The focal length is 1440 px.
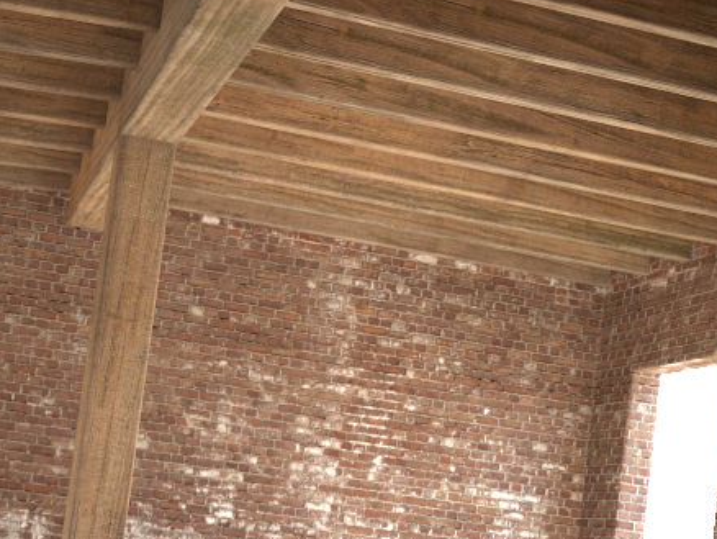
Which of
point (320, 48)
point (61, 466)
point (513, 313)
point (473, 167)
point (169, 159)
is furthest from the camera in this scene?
point (513, 313)

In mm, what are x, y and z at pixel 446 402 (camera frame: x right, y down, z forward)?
(653, 985, 10740)

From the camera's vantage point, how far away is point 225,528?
33.1 ft

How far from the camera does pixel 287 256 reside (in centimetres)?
1054

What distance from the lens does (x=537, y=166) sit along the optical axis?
8567mm

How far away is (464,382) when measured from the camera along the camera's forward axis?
35.5ft

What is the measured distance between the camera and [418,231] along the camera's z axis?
10.2m

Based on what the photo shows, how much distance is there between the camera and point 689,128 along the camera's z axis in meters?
7.54

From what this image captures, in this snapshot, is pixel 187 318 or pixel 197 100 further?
pixel 187 318

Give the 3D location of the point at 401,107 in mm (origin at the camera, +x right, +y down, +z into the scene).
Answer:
(216, -829, 7711)

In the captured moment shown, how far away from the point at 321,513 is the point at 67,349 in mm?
2162

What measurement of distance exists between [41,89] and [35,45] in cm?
63

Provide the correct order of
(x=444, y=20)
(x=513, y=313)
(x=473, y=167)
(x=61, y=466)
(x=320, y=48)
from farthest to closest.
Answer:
1. (x=513, y=313)
2. (x=61, y=466)
3. (x=473, y=167)
4. (x=320, y=48)
5. (x=444, y=20)

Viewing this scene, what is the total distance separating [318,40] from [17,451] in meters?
4.15

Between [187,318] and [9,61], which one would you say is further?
[187,318]

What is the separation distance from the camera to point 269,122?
810cm

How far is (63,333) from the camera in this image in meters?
9.95

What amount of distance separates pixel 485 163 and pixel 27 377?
3.54m

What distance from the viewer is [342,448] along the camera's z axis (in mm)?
10436

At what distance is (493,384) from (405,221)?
1.55 m

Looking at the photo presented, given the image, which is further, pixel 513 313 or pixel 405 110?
pixel 513 313

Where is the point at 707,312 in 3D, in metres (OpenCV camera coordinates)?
(2.32, 0.30, 9.79)

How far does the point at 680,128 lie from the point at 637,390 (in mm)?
3476
